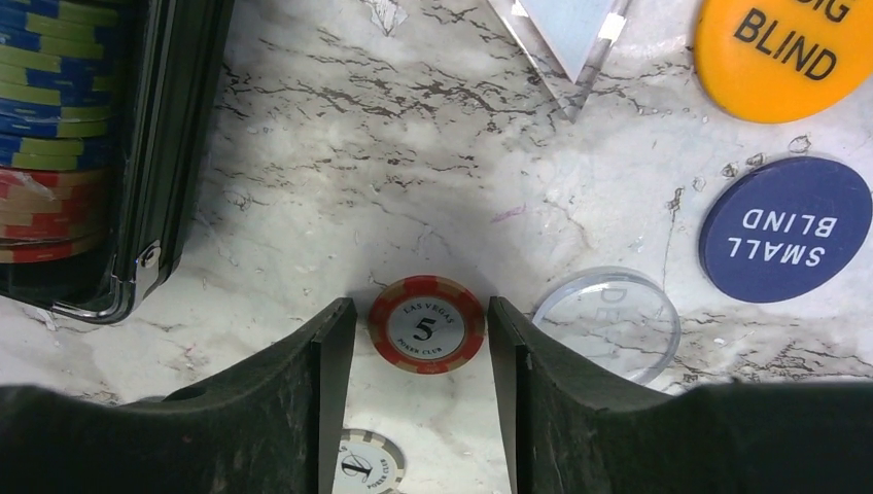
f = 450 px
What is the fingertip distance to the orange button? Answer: Looks like 121 mm.
